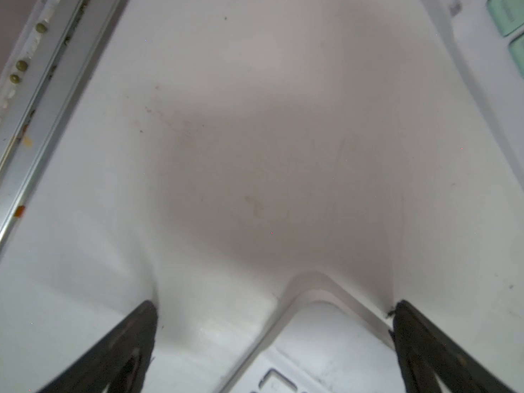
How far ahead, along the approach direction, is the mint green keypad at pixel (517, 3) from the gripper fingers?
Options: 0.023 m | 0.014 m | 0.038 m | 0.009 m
0.038 m
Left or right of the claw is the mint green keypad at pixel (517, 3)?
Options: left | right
right
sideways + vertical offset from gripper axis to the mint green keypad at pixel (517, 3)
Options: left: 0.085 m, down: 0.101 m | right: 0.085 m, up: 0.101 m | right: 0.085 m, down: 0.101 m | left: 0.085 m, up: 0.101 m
right: 0.085 m, up: 0.101 m
